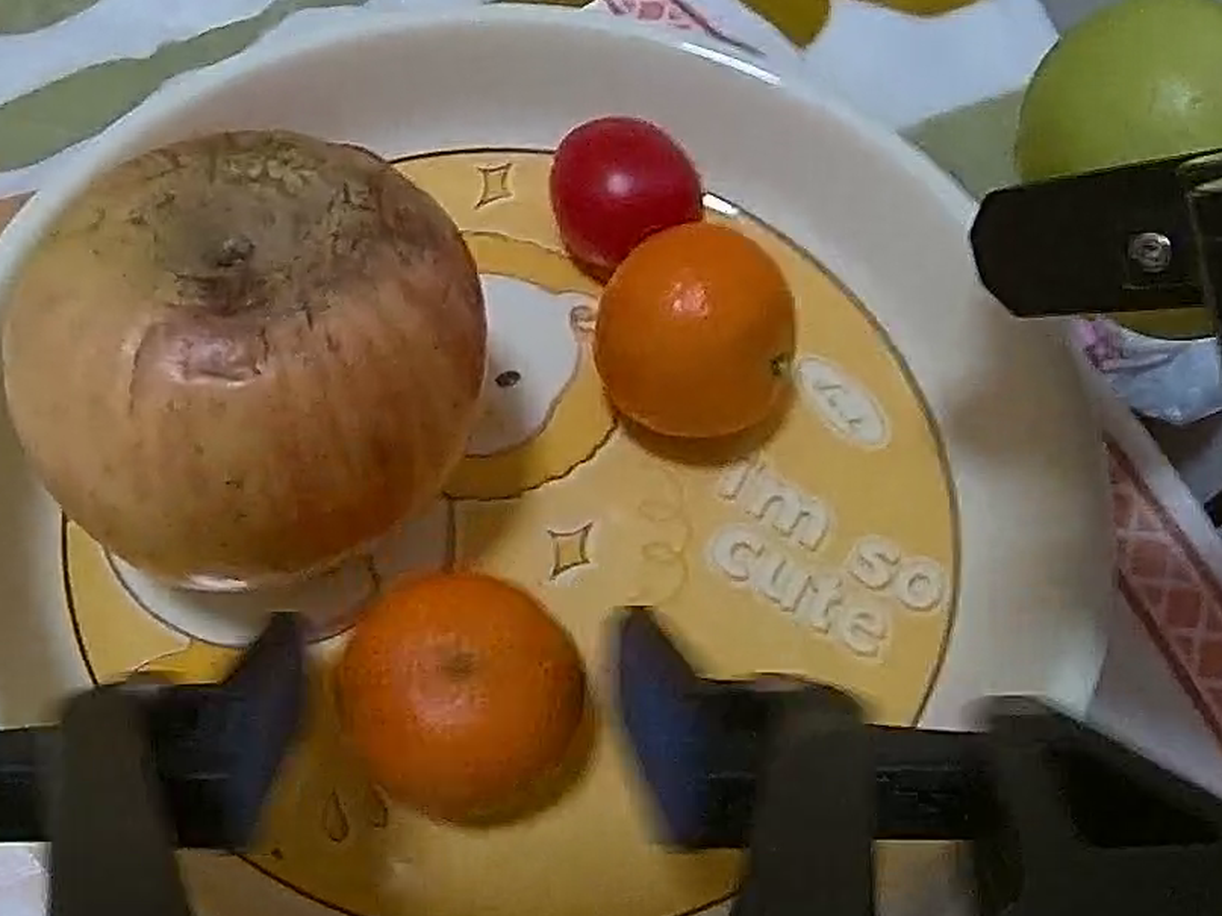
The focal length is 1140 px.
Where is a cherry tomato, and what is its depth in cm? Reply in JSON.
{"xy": [626, 185], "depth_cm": 21.3}
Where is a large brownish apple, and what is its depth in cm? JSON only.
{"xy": [240, 359], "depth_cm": 14.0}
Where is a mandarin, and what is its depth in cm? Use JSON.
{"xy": [694, 329], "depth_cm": 18.4}
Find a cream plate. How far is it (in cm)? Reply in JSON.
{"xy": [315, 56], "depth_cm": 22.5}
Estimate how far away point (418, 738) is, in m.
0.15
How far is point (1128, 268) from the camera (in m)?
0.11
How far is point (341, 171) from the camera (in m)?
0.16
